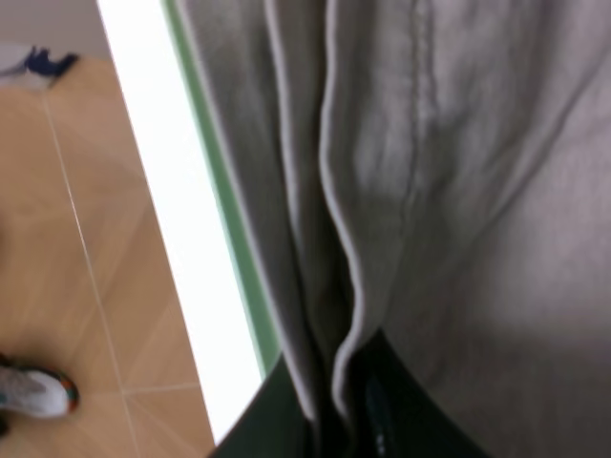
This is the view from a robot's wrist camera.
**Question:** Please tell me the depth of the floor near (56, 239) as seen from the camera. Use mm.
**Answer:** It's roughly 1029 mm from the lens.

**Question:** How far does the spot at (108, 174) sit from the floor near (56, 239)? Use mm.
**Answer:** That's roughly 164 mm.

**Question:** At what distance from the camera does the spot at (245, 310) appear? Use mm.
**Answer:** About 235 mm.

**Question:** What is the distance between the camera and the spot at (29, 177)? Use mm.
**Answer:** Maybe 1028 mm.

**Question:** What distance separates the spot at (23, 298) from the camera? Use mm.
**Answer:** About 1074 mm.

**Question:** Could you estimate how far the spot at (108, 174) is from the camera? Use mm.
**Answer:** Approximately 975 mm.

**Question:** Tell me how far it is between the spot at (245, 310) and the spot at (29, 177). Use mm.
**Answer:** Roughly 924 mm in a straight line.

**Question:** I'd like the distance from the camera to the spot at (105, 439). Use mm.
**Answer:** 1061 mm.

